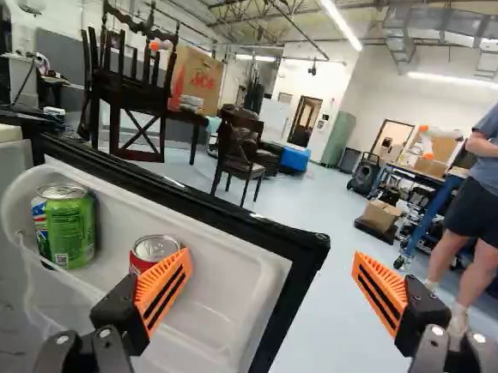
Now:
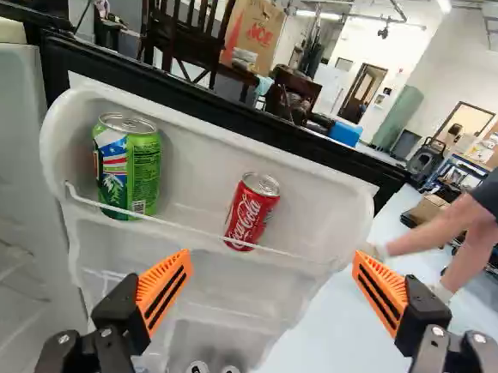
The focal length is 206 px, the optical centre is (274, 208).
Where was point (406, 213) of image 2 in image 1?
[358, 219]
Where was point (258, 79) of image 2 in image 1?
[207, 119]
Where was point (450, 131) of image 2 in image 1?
[383, 144]
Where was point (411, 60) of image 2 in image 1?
[339, 90]
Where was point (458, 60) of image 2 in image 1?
[377, 86]
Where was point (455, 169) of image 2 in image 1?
[391, 175]
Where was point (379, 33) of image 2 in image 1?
[309, 71]
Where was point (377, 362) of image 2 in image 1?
[348, 355]
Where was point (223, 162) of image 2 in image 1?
hidden
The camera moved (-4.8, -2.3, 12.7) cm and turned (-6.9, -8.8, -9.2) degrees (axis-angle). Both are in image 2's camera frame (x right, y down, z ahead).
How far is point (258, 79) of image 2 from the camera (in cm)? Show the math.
Match in image 1: (207, 119)
Lens distortion: small
Without the rotation = (207, 119) rotated by (6.9, 8.8, 9.2) degrees = (255, 84)
Disparity in y = 84 − 79 = 5 px, too small to triangulate
Depth by eye ≈ 207.1 cm
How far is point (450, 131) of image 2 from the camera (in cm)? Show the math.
Match in image 1: (383, 144)
Lens distortion: small
Without the rotation = (383, 144) rotated by (6.9, 8.8, 9.2) degrees = (446, 131)
Disparity in x = 446 − 450 = -4 px, too small to triangulate
Depth by eye ≈ 487.2 cm
